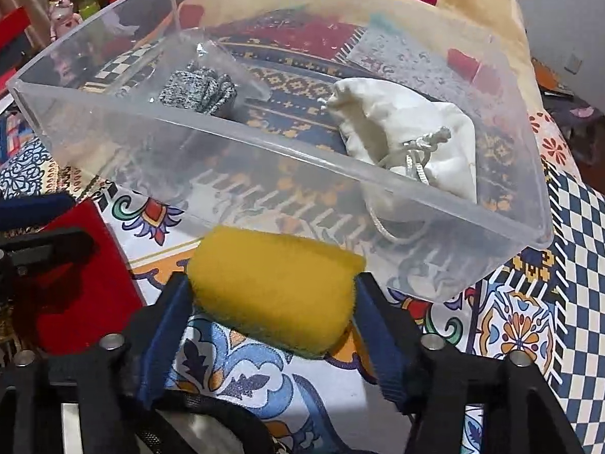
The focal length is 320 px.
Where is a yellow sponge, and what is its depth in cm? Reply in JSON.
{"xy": [274, 288], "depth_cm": 11.0}
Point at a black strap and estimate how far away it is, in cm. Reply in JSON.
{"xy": [260, 452], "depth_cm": 6.9}
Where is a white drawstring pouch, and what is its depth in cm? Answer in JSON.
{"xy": [407, 139], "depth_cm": 12.2}
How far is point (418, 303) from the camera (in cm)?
13.3
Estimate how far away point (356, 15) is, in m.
0.187
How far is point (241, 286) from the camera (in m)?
0.112
